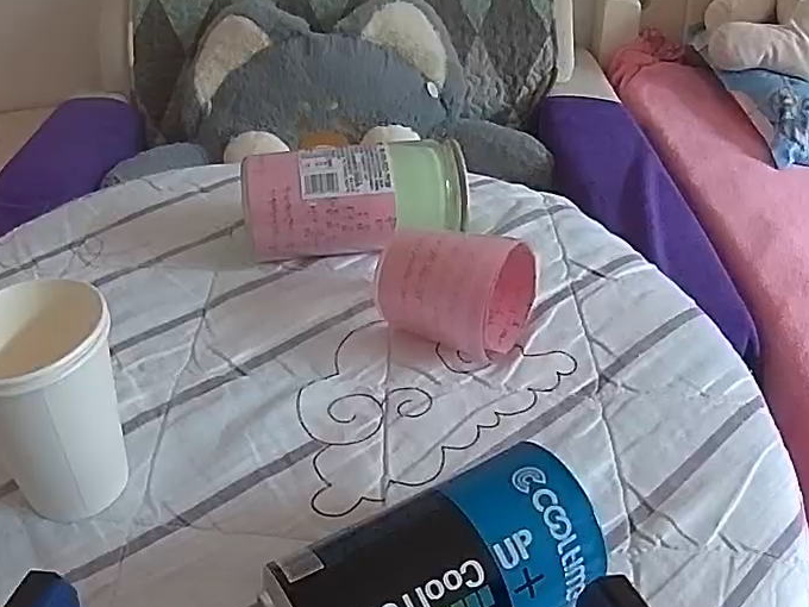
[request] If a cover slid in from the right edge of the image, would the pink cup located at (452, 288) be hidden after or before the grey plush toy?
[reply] Before
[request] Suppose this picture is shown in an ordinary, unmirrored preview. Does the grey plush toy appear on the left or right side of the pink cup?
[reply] Left
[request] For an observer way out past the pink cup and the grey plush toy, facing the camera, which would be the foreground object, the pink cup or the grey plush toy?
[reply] The grey plush toy
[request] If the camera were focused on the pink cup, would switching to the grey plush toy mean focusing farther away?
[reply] Yes
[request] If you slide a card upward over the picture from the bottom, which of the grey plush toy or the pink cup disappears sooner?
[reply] The pink cup
